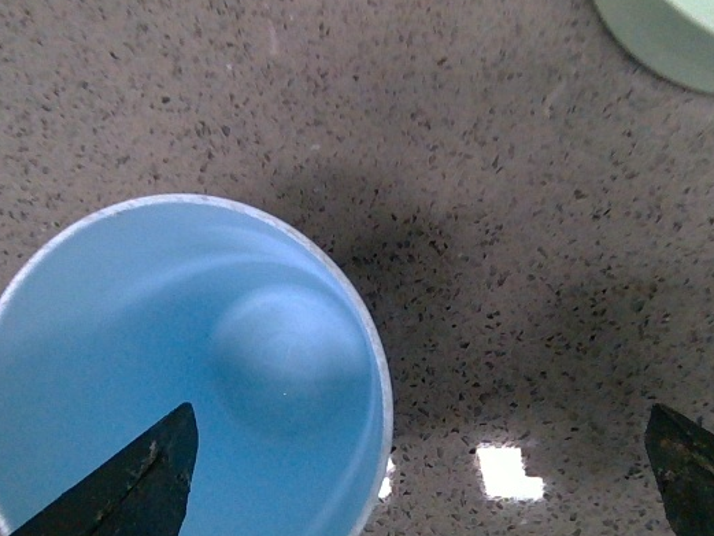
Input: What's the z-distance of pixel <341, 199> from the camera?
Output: The camera is 7.1 inches from pixel <341, 199>.
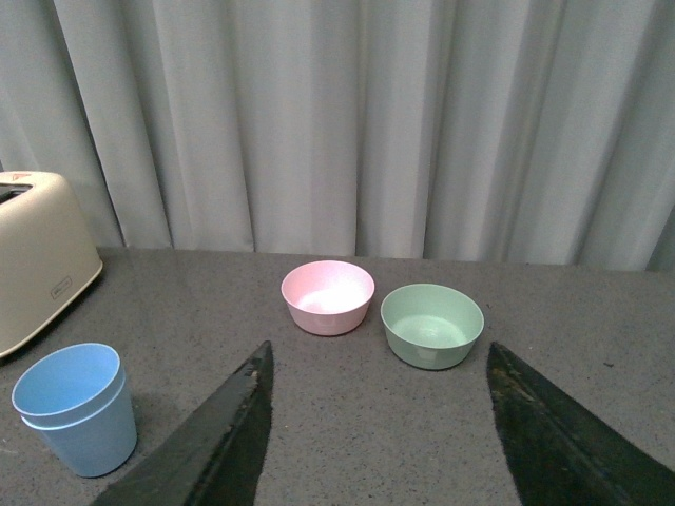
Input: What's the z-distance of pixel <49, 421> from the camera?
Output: The camera is 12.5 inches from pixel <49, 421>.
